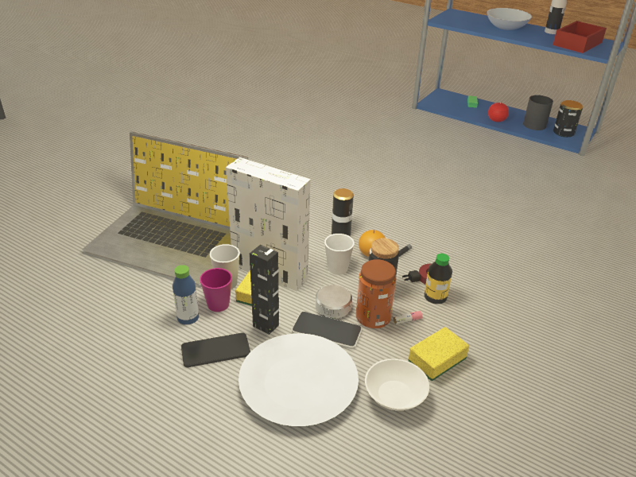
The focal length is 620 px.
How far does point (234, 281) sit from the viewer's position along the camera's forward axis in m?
1.47

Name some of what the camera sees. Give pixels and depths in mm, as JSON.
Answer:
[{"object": "bottle", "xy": [185, 296], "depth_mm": 1328}, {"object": "cup", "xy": [219, 295], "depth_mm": 1375}]

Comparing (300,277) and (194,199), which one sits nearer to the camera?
(300,277)

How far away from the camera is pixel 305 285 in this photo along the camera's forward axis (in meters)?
1.50

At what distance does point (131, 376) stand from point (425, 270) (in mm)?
729

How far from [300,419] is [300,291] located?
38.3 cm

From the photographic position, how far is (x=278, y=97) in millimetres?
2395

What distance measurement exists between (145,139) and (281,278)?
21.24 inches

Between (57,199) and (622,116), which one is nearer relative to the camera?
(57,199)

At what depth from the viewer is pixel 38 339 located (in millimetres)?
1329

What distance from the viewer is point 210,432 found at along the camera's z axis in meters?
1.15

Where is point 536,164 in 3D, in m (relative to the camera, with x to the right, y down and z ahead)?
(0.714, -0.241, 2.015)

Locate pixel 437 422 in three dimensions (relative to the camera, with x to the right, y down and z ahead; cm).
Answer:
(23.0, 35.3, 118.2)

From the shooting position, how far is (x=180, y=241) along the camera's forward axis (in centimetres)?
160.6

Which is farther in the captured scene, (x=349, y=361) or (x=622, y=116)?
(x=622, y=116)

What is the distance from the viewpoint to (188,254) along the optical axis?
156.4 cm

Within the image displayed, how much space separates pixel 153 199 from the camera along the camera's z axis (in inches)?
67.07

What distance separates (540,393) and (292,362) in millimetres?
509
